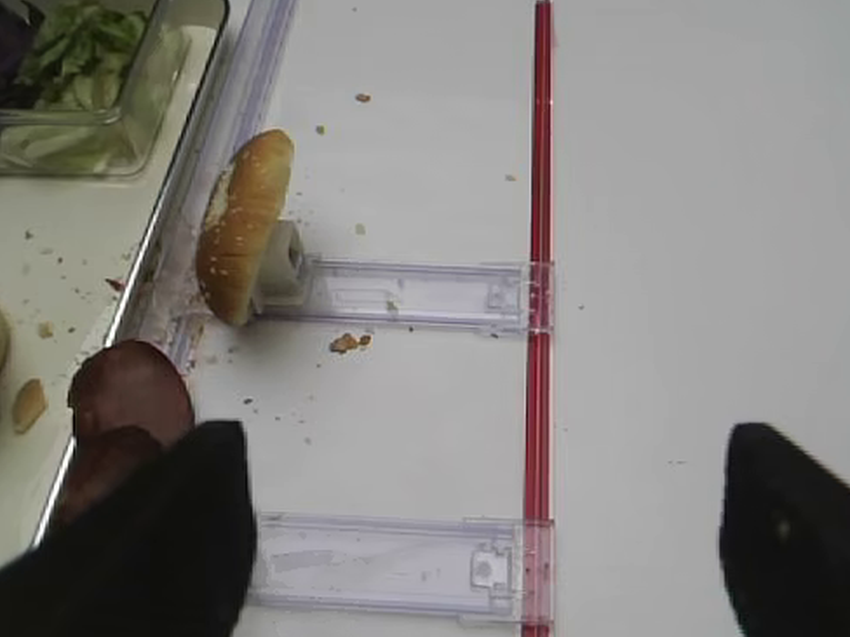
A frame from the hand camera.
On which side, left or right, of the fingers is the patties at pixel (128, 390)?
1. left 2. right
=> 1
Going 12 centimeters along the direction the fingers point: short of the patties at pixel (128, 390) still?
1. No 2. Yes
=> 2
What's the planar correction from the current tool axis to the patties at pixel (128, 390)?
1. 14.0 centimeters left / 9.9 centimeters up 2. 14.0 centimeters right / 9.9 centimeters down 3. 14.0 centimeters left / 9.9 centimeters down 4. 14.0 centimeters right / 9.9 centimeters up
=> 3
